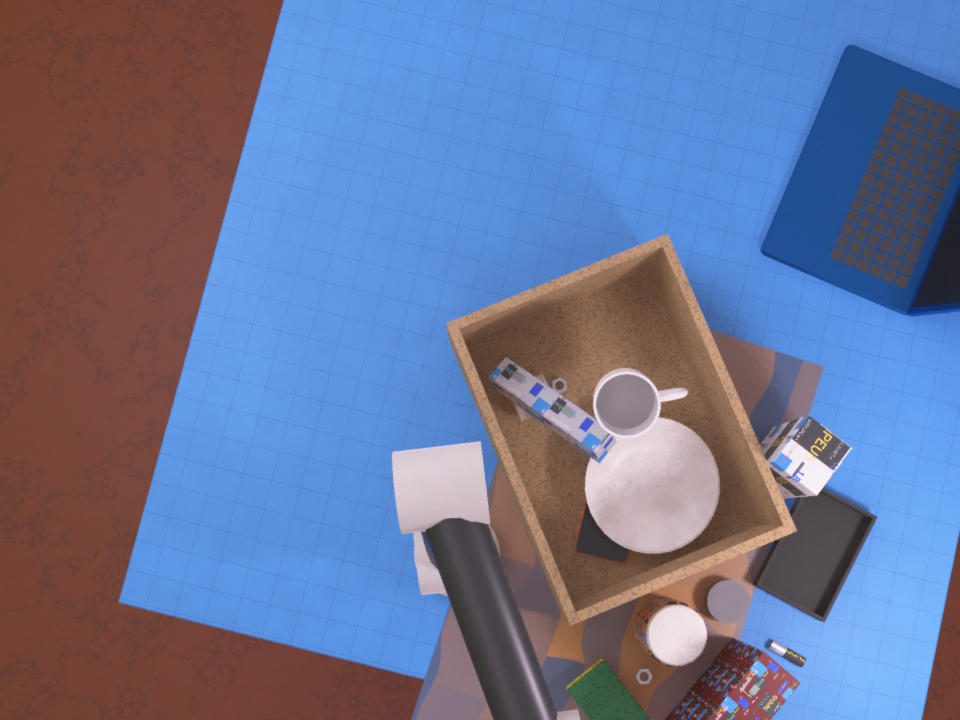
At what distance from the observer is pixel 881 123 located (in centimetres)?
187.5

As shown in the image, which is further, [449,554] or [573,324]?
[573,324]

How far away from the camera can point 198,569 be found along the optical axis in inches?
71.47

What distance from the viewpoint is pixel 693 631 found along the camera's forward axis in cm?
167.9

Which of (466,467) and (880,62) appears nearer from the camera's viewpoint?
(466,467)

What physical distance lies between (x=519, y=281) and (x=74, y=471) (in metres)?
1.232

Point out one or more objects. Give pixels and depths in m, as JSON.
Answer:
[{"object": "box", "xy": [552, 409], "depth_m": 1.727}, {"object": "battery", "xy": [787, 653], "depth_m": 1.785}]

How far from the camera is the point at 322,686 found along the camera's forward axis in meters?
2.629

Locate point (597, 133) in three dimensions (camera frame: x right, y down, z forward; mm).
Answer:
(164, -316, 1887)

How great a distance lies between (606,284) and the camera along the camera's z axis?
1.826 metres

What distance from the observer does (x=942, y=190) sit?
6.110 ft

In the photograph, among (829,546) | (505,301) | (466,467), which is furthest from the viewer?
(829,546)

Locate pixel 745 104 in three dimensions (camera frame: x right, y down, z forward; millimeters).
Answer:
(371, -357, 1892)

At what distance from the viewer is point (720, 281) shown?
1861mm

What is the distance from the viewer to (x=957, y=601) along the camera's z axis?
264.4 cm

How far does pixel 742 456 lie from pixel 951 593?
3.747ft

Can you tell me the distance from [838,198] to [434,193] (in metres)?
0.557

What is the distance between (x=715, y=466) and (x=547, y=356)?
10.61 inches
